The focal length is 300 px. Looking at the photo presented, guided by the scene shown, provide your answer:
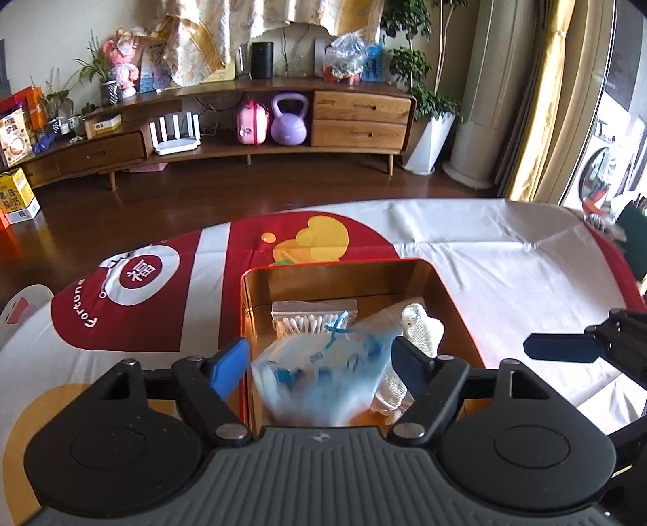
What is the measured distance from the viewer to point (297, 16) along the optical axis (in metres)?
1.093

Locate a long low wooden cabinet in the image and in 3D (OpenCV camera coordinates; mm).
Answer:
[359, 121], at (194, -724, 1350)

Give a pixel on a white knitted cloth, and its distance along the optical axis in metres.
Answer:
[421,323], 0.178 metres

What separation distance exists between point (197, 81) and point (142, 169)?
583 millimetres

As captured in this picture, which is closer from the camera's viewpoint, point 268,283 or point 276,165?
point 268,283

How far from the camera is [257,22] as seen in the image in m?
1.067

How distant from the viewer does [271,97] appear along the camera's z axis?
1296mm

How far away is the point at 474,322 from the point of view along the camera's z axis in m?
0.307

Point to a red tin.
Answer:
(332, 262)

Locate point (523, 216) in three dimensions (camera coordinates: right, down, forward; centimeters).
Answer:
(38.0, -9.8, 46.8)

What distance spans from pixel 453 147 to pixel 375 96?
68.0 centimetres

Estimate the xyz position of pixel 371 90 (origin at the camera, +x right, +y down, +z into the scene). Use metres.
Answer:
(0.252, -0.876, 1.285)

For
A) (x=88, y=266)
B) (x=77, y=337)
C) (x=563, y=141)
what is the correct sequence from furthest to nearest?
(x=563, y=141)
(x=88, y=266)
(x=77, y=337)

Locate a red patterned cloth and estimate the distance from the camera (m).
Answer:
[133,323], 0.271 m

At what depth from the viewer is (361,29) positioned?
3.815 feet

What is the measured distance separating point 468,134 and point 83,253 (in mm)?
2066

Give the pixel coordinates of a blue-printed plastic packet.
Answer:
(323, 372)

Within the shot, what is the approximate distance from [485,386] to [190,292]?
300 millimetres

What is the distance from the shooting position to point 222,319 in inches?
11.39

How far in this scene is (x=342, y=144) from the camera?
4.676ft

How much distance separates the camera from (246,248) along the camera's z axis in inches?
14.41

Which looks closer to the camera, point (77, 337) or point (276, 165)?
point (77, 337)
